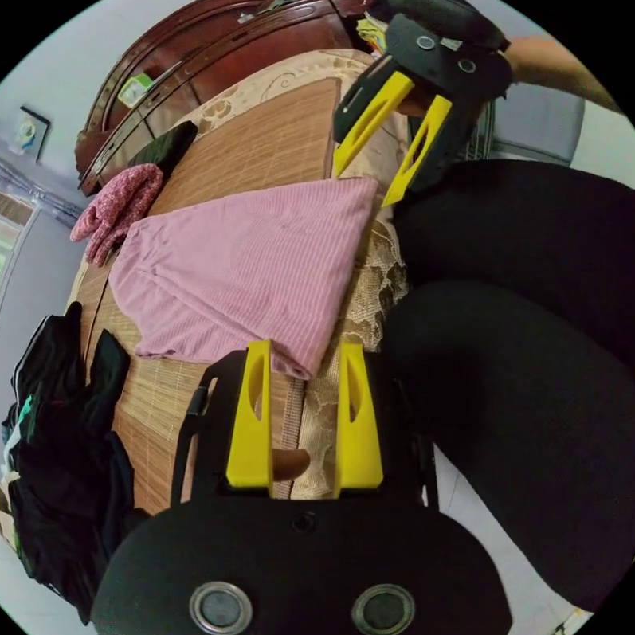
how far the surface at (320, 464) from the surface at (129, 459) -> 0.471 m
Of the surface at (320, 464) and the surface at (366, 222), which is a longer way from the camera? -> the surface at (366, 222)
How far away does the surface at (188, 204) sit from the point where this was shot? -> 0.535 m
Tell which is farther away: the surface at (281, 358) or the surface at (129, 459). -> the surface at (129, 459)
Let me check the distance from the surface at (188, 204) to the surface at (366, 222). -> 0.534 m
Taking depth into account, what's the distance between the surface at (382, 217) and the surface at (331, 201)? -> 0.079 m
